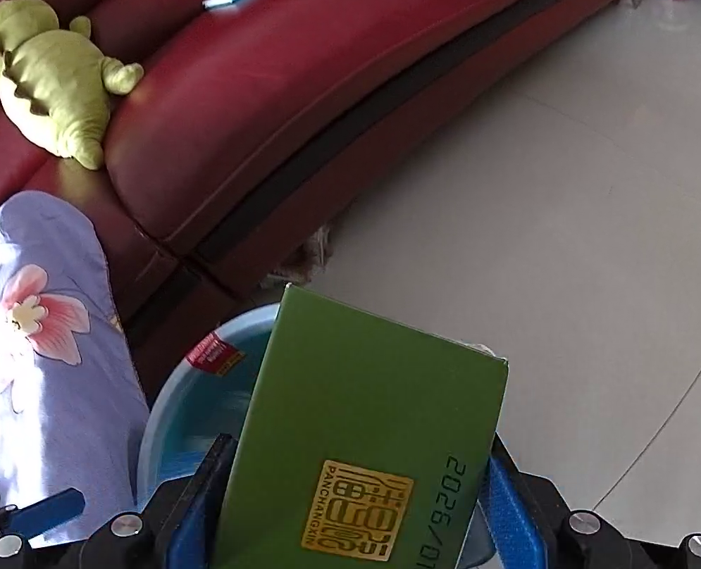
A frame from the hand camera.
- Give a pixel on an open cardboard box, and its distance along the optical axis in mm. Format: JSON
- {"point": null, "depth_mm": null}
